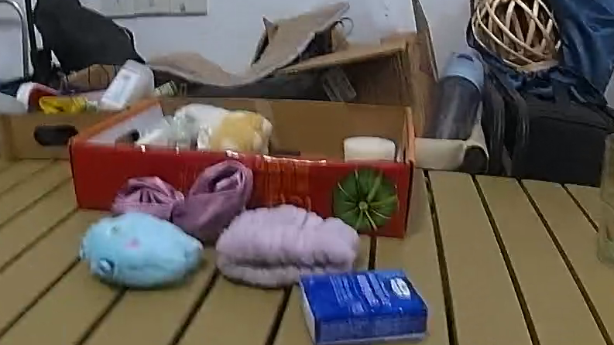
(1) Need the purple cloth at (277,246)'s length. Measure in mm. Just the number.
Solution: 107
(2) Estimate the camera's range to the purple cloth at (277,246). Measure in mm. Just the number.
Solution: 419
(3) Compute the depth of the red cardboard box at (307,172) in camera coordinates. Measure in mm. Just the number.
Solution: 490
